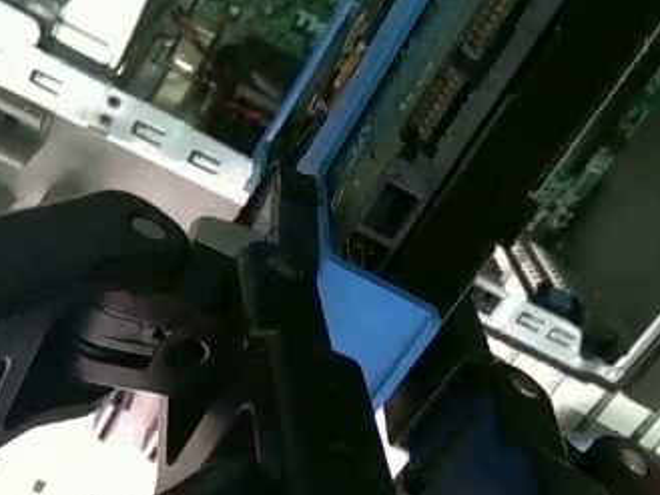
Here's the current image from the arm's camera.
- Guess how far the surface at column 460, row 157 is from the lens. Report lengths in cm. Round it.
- 12cm
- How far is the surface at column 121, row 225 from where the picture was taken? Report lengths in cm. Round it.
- 11cm
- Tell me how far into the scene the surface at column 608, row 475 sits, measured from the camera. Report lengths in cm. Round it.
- 12cm
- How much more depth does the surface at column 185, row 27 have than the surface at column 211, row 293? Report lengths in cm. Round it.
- 28cm
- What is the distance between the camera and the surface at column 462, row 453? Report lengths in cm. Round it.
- 12cm
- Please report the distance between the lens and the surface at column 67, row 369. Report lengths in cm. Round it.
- 10cm
